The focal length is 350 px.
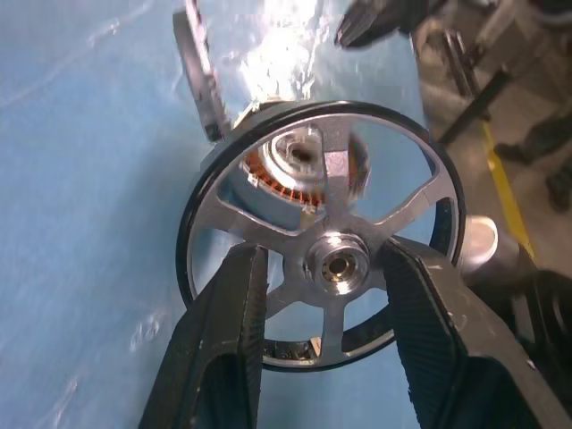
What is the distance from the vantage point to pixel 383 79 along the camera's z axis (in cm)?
40.5

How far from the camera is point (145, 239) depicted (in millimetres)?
202

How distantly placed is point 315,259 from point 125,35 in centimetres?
30.9

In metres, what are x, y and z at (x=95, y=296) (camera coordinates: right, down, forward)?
(-0.098, 0.040, 0.177)

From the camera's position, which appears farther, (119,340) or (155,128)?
(155,128)

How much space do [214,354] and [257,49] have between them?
0.35 metres

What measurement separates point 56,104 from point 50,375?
0.595ft

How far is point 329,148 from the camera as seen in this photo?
89 millimetres

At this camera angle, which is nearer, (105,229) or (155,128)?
(105,229)

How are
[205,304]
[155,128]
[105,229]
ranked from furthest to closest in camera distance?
[155,128], [105,229], [205,304]

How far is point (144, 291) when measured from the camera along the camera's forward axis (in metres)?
0.18

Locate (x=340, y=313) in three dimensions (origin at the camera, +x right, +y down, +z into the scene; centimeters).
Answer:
(1.6, 2.9, 10.5)

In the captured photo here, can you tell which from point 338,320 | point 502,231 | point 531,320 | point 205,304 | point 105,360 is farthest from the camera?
point 502,231

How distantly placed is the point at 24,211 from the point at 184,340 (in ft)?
0.59

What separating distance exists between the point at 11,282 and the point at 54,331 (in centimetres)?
3.4

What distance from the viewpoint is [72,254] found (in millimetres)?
186

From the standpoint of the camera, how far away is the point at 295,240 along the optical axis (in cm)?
9.5

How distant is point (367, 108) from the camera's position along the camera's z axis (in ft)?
0.28

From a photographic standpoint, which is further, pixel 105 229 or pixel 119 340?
pixel 105 229

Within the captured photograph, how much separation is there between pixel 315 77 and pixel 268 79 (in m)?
0.06

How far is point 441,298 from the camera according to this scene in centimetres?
6.8

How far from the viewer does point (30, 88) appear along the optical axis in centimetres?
24.1

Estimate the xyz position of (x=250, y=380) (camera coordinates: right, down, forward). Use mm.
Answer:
(-7, 31, 67)
